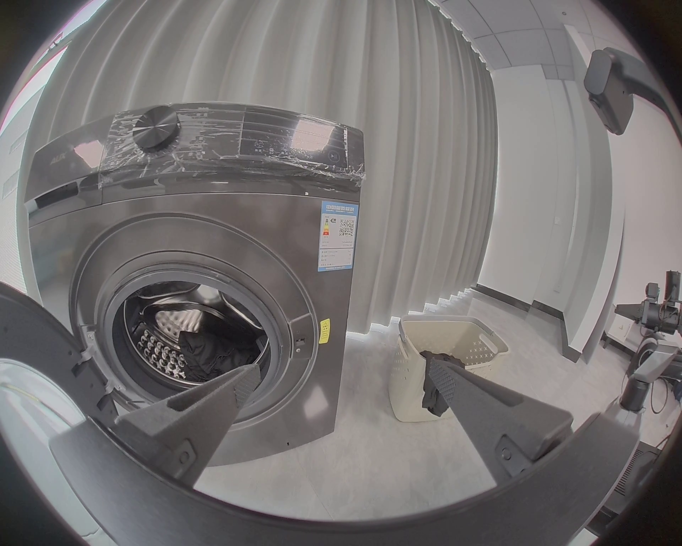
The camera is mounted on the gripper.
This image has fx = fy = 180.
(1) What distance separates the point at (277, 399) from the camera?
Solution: The point at (277, 399) sits about 13.7 inches away.
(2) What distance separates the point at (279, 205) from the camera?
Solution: The point at (279, 205) sits about 9.1 inches away.
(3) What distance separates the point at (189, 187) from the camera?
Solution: The point at (189, 187) sits about 6.6 inches away.
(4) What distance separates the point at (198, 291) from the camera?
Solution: The point at (198, 291) sits about 17.7 inches away.
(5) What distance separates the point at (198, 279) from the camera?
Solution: The point at (198, 279) sits about 8.3 inches away.
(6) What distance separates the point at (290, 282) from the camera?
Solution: The point at (290, 282) sits about 11.0 inches away.
